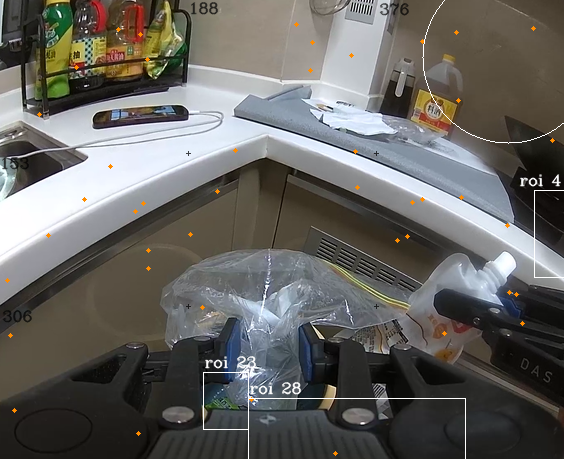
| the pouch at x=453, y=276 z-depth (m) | 0.180 |
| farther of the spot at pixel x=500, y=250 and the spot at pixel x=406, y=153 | spot at pixel x=406, y=153 |
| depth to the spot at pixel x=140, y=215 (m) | 0.298 |
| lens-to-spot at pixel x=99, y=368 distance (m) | 0.072 |
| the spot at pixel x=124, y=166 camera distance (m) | 0.311 |
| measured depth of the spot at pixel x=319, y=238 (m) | 0.521 |
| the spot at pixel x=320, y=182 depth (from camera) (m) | 0.473 |
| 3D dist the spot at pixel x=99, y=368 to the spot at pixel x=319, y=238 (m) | 0.465 |
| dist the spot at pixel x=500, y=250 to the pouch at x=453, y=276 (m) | 0.247 |
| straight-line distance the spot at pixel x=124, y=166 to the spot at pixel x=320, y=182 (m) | 0.287 |
